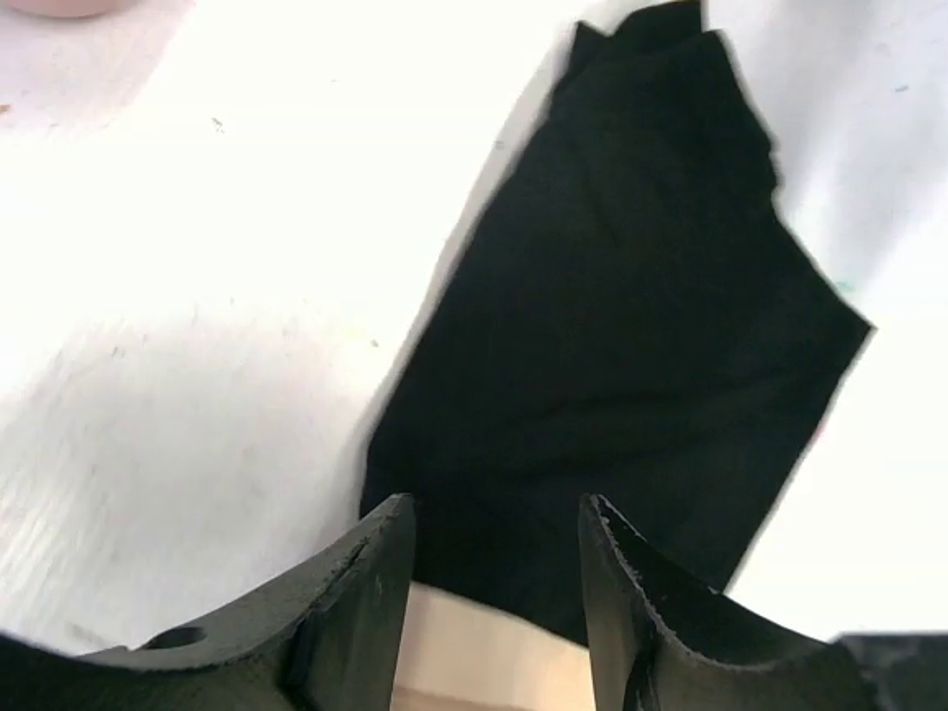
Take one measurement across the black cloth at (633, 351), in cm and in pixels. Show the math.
Real size ≈ 21.6 cm
Endpoints: (501, 608), (754, 119)
Apparent size = √((754 − 501)² + (608 − 119)²) = 551 px
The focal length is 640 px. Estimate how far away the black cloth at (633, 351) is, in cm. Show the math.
Depth = focal length × real size / apparent size = 640 × 21.6 / 551 = 25.1 cm
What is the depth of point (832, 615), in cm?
31.5
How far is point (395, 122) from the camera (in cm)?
19.6
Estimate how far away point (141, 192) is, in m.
0.17
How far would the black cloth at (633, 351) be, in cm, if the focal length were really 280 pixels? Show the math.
Depth = focal length × real size / apparent size = 280 × 21.6 / 551 = 11.0 cm
